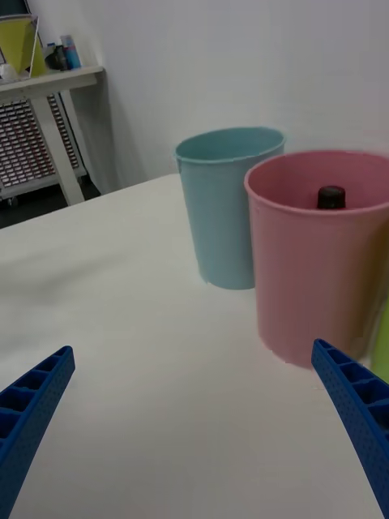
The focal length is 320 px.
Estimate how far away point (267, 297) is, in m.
0.39
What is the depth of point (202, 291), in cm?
55.0
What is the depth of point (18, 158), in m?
3.15
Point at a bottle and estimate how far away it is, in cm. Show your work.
Position in the image: (326, 197)
Edges: (318, 197), (344, 197)
Span in pixels = 344 - 318 = 26 px
Physical span ≈ 2.9 cm
Depth = focal length · physical span / span in pixels = 320 · 2.9 / 26 = 35.7 cm
